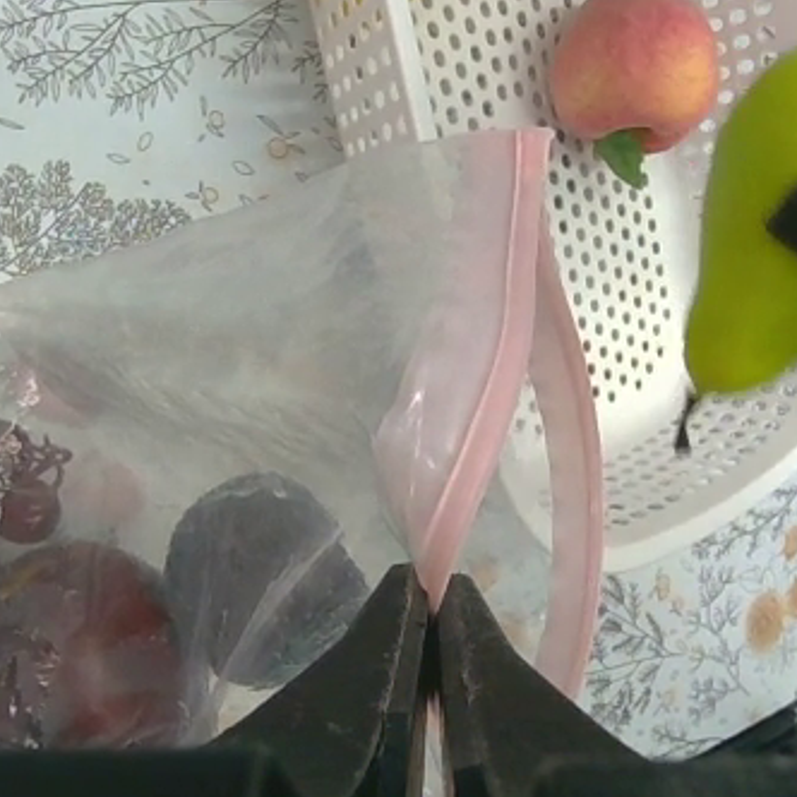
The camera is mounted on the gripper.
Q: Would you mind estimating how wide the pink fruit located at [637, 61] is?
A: 73 mm
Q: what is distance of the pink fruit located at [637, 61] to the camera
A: 398 mm
